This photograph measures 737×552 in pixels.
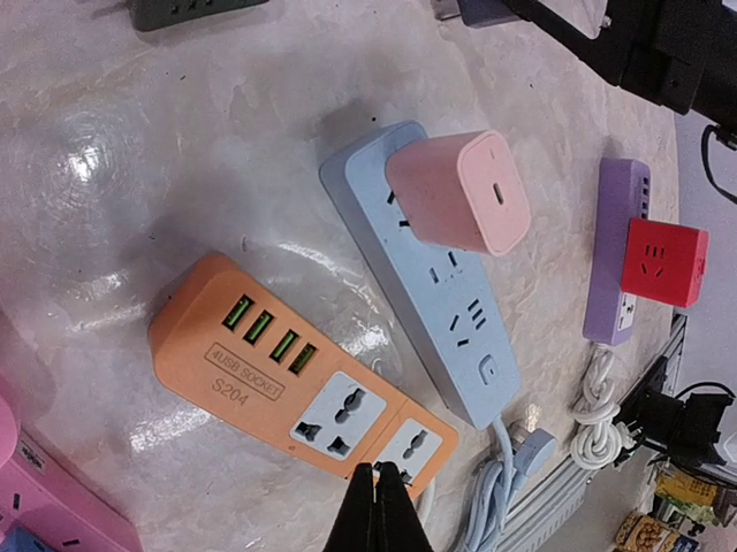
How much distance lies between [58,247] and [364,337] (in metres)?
0.14

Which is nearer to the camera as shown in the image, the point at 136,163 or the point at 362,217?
the point at 136,163

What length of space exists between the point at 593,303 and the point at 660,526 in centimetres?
69.2

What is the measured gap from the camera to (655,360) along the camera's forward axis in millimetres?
476

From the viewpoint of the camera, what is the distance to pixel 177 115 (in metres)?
0.14

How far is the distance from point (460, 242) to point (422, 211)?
0.02m

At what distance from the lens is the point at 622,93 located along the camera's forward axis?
1.012 ft

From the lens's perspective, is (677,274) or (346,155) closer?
(346,155)

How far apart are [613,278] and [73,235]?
35.3 cm

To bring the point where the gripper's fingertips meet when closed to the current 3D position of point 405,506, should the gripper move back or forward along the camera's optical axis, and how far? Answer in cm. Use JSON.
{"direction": "back", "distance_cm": 2.3}

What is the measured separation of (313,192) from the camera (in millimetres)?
172

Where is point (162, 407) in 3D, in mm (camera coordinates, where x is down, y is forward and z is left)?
(56, 151, 88)

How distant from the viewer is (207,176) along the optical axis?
14.7 centimetres

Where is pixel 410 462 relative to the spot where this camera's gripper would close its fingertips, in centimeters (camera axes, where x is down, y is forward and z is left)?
(4.3, 9.6, -1.9)

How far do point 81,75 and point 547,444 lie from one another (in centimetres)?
33.7

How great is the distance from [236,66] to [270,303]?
9.6cm

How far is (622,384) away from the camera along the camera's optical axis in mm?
410

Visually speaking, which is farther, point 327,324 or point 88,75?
point 327,324

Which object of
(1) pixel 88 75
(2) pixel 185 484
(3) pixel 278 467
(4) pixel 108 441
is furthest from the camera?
(3) pixel 278 467

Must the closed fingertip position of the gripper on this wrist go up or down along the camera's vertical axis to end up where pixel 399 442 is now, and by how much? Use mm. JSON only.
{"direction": "down", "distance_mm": 28}

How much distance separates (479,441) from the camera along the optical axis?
26.9cm

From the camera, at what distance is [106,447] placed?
0.14 metres

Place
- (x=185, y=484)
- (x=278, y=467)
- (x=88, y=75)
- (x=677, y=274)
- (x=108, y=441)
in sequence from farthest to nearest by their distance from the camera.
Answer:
(x=677, y=274)
(x=278, y=467)
(x=185, y=484)
(x=108, y=441)
(x=88, y=75)

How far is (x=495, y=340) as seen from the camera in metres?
0.21

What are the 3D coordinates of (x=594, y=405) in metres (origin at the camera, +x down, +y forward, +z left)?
(0.115, 0.313, -0.201)

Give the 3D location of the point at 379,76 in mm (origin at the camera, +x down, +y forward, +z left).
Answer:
(-95, 177, -5)

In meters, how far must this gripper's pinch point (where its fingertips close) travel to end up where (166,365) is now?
0.08
